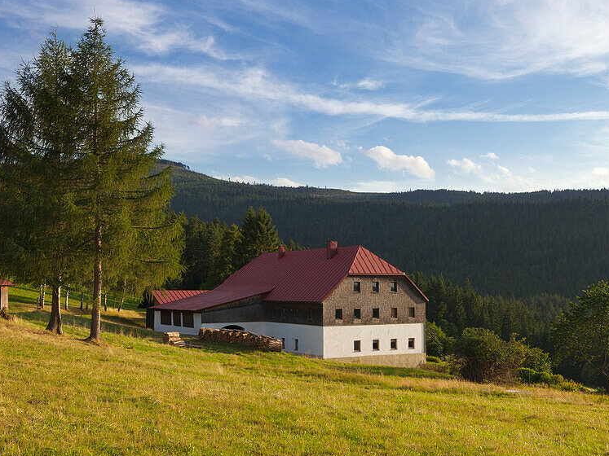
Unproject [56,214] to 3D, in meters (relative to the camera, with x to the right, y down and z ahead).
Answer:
(-9.83, -0.48, 20.26)

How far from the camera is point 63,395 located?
11.3 meters

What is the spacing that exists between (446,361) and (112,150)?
36.1 meters

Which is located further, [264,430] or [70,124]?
[70,124]

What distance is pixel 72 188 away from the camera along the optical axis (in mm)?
21841

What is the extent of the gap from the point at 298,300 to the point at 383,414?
2871 centimetres

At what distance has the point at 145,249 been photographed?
75.3 ft

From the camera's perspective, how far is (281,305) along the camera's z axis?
4335 centimetres

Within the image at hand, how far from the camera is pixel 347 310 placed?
40.4m

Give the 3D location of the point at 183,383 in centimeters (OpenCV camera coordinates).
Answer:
(-351, 456, 1434)

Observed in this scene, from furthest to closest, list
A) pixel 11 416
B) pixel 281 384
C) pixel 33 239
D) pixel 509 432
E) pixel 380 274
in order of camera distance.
pixel 380 274, pixel 33 239, pixel 281 384, pixel 509 432, pixel 11 416

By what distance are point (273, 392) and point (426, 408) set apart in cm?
464

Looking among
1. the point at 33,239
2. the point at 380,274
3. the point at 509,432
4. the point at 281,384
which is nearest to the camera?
the point at 509,432

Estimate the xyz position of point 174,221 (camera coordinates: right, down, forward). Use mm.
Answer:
(-6172, -279, 23855)

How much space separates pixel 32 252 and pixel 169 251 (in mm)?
5520

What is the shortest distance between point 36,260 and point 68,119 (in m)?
6.08

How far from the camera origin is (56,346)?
721 inches

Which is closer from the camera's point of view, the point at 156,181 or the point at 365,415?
the point at 365,415

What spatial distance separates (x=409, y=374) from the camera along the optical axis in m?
32.0

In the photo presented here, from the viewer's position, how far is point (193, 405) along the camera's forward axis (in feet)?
37.4

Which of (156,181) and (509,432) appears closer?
(509,432)

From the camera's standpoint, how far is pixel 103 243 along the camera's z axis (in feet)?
69.9

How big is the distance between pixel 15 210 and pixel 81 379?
10.3 m
